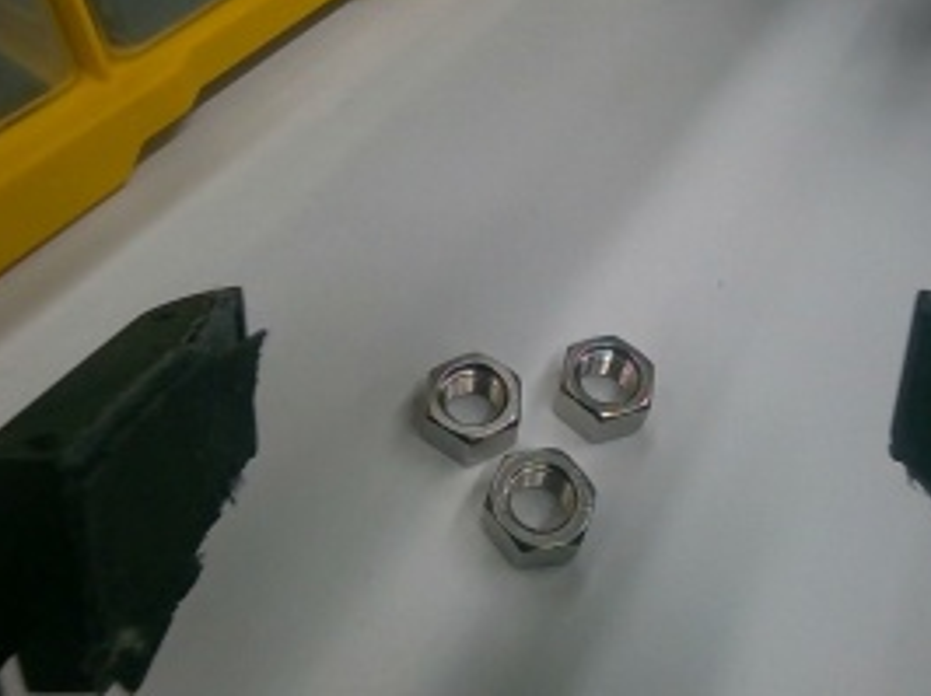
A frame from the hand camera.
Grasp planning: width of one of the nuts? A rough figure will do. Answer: 2 cm.
